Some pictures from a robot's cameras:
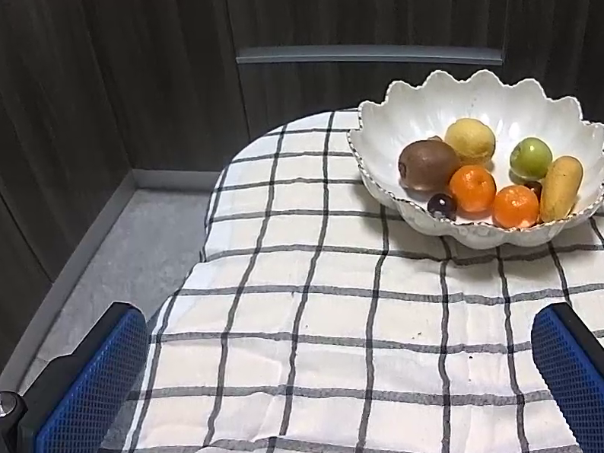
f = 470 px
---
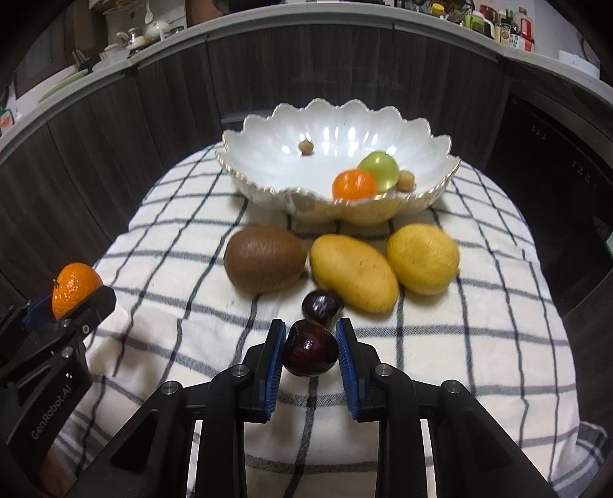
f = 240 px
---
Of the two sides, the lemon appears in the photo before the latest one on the right.
